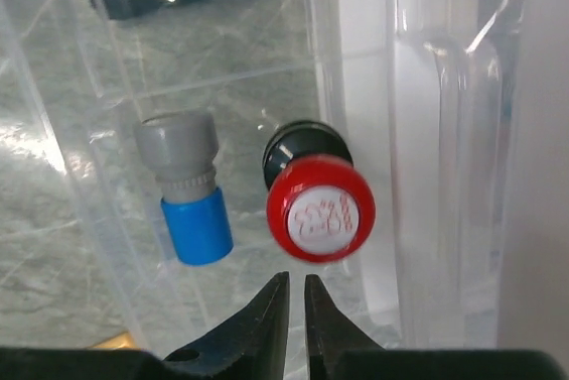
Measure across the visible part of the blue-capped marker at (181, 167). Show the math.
Actual size ≈ 6.5 cm
Opposite edges: (171, 114), (200, 264)
Apparent size = sqrt((200 - 171)^2 + (264 - 114)^2) = 153 px
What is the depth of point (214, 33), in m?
0.233
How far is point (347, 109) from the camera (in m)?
0.190
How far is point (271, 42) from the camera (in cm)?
24.0
